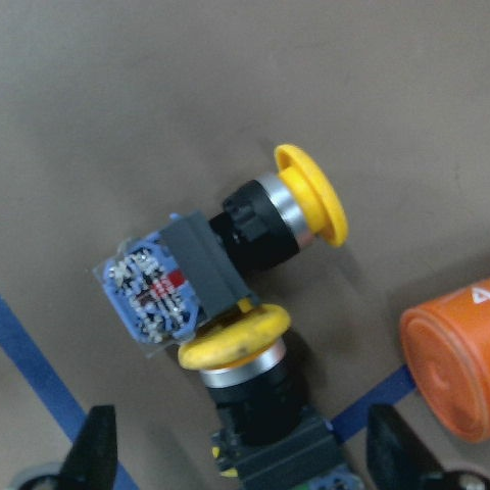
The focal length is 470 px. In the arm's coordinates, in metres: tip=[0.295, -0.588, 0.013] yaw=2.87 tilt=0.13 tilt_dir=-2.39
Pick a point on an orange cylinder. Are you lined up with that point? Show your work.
Orange cylinder: at (467, 339)
Going straight down, the gripper lands at: (244, 416)
Gap right in the picture ≈ 0.063 m
Gap up in the picture ≈ 0.029 m
Picture right, in the arm's axes = (cos(yaw), sin(yaw)) = (cos(2.87), sin(2.87)) = (-0.963, 0.268)
Picture up, in the arm's axes = (-sin(yaw), cos(yaw)) = (-0.268, -0.963)
Move = gap right · picture right + gap up · picture up = 0.063 · (-0.963, 0.268) + 0.029 · (-0.268, -0.963) = (-0.068, -0.011) m
Target = tip + move = (0.295, -0.588) + (-0.068, -0.011) = (0.227, -0.599) m
Length of the move = √((-0.068)² + (-0.011)²) = 0.069 m
Lined up (within 0.02 m)? 0.069 ≥ 0.02, so no
